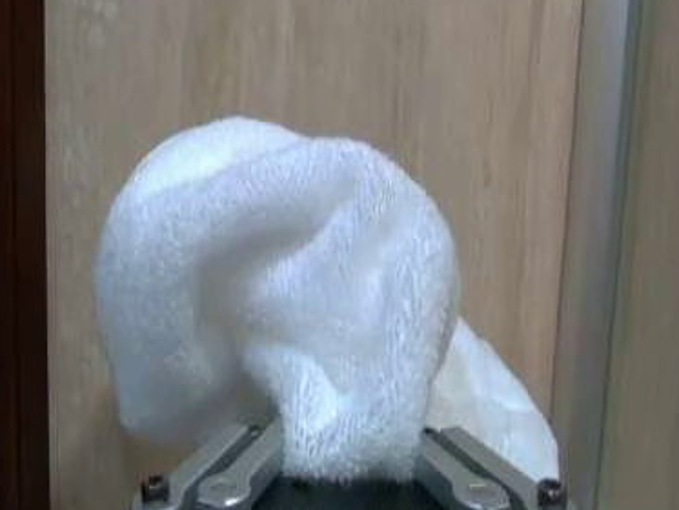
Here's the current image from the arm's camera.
checking depth order, the spot at (466, 77) or the spot at (643, 279) nearer the camera?

The spot at (466, 77)

Let me know the depth of the spot at (202, 179). No need to be exact.

172 millimetres

dist the spot at (643, 279) to the spot at (175, 330)? No need to be exact.

521 millimetres

